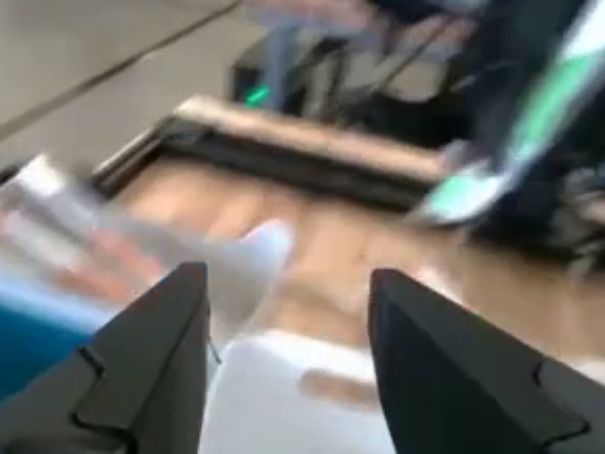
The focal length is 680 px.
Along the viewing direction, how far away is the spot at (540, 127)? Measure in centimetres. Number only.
22.5
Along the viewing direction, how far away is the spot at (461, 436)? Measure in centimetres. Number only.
7.7
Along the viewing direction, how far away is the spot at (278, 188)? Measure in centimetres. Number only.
68.5
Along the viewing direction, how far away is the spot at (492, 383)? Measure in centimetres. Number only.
7.1
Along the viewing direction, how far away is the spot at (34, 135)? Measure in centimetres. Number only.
269.4
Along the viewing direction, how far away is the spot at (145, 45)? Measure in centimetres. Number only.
401.7
